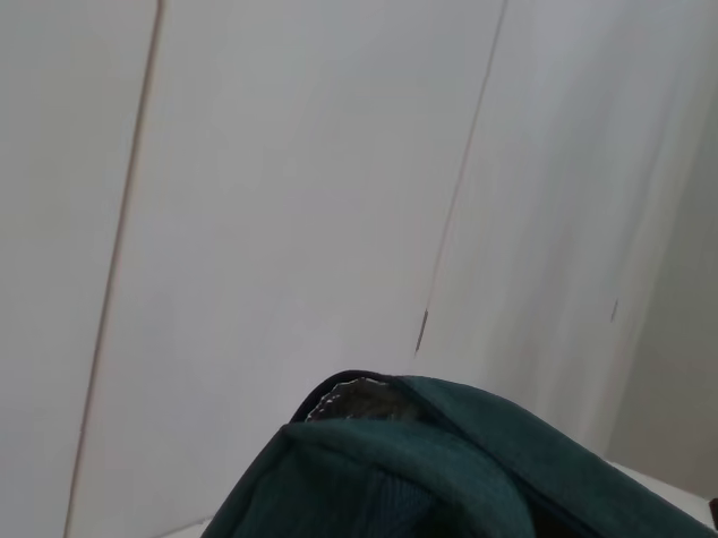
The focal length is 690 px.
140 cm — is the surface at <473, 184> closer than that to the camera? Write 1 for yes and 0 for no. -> 1
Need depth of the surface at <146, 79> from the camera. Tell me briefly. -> Roughly 35.8 cm.
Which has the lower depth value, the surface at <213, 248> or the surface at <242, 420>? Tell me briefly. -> The surface at <213, 248>, by the look of it.
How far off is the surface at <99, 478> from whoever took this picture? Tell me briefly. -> Approximately 40.8 cm.
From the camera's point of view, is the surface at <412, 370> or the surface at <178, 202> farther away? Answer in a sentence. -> The surface at <412, 370> is farther.
